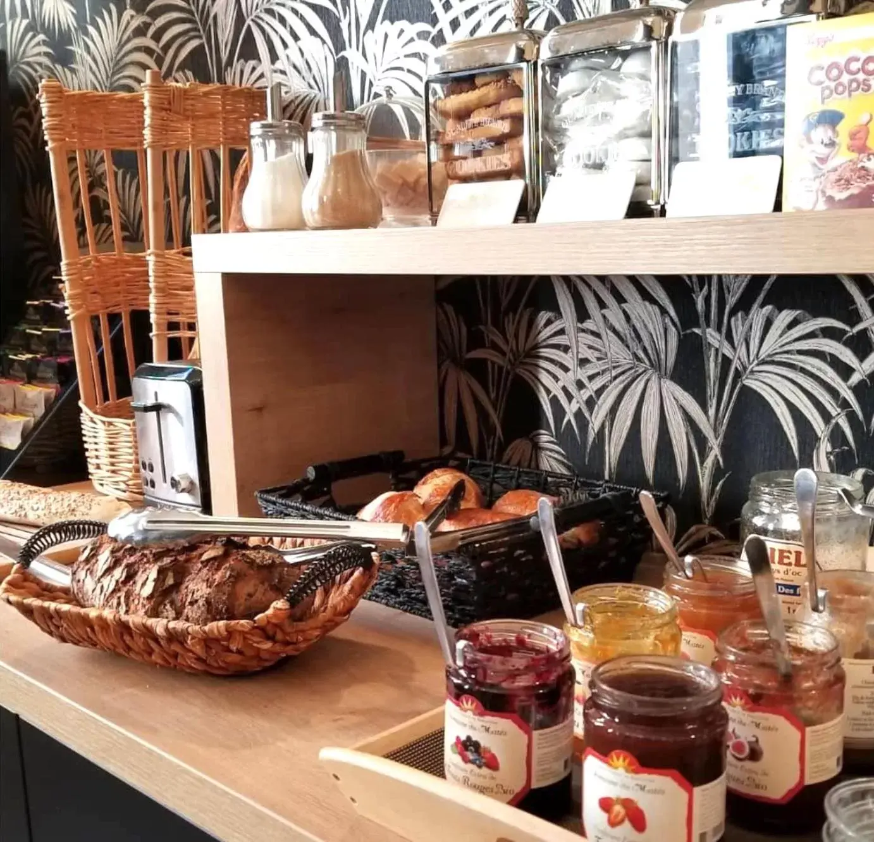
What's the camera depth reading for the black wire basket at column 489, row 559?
around 133cm
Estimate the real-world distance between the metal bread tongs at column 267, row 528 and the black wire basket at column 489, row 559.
around 18cm
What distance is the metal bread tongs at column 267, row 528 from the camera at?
around 130cm
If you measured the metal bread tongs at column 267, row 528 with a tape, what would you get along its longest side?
around 29cm
